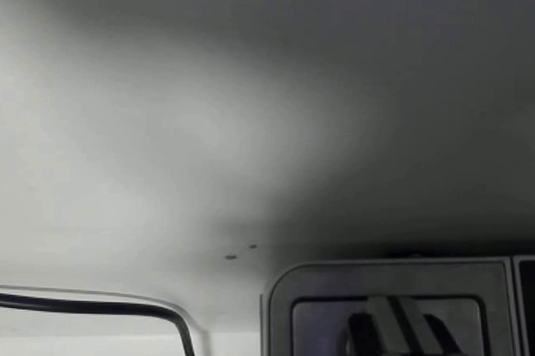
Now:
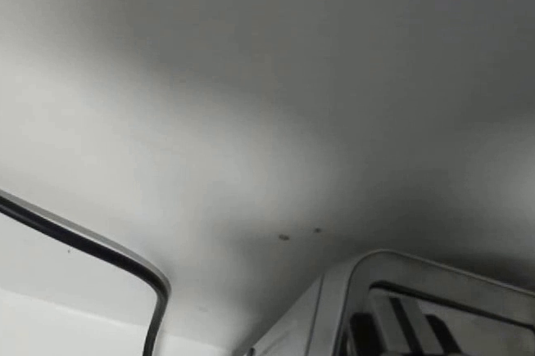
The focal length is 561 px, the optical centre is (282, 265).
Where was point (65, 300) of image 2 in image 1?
[110, 332]
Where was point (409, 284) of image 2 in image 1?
[332, 291]
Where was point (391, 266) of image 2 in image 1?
[311, 278]
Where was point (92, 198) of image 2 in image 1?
[56, 271]
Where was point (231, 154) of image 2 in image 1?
[127, 220]
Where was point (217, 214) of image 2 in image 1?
[161, 256]
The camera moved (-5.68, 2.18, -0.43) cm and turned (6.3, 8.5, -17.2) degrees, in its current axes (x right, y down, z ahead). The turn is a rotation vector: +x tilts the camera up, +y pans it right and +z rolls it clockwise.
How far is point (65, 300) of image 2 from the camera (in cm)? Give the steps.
Same point in image 1: (110, 332)
Lens distortion: small
Without the rotation = (110, 332) rotated by (-6.3, -8.5, 17.2) degrees = (-11, 329)
Disparity in x = -11 - 65 = -76 px
Pixels from centre = -11 - 282 = -293 px
Depth = (focal length * move right - pixels from centre * move ahead) / disparity = (561 * (-5.68) - (-293) * (-0.43)) / (-76) = (-3186.48 - 125.99) / (-76) = -3312.47 / (-76) = 43.6 cm
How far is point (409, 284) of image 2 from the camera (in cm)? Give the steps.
Same point in image 1: (332, 291)
Lens distortion: small
Without the rotation = (332, 291) rotated by (-6.3, -8.5, 17.2) degrees = (231, 354)
Disparity in x = 231 - 409 = -178 px
Pixels from centre = 231 - 282 = -51 px
Depth = (focal length * move right - pixels from centre * move ahead) / disparity = (561 * (-5.68) - (-51) * (-0.43)) / (-178) = (-3186.48 - 21.93) / (-178) = -3208.41 / (-178) = 18.0 cm
